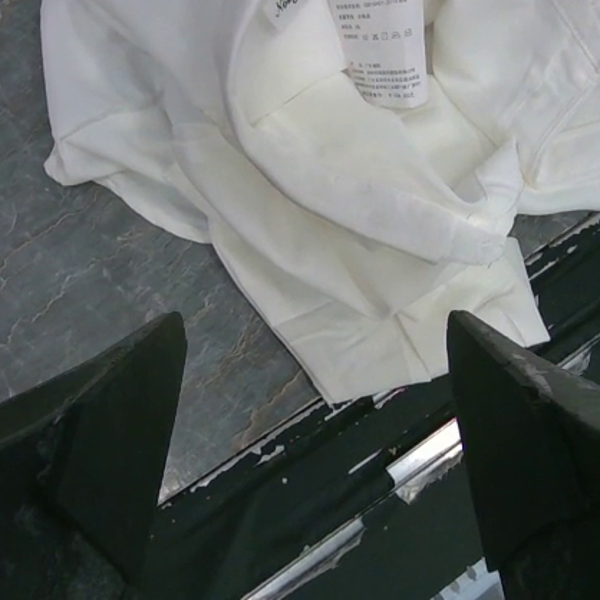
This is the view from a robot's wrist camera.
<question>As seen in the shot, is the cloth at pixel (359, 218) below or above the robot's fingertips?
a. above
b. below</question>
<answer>a</answer>
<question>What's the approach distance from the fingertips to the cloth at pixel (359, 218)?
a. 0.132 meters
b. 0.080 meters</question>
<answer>b</answer>
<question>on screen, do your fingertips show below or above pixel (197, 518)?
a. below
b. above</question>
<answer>b</answer>
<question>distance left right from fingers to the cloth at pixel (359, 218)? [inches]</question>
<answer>0.7 inches to the right</answer>
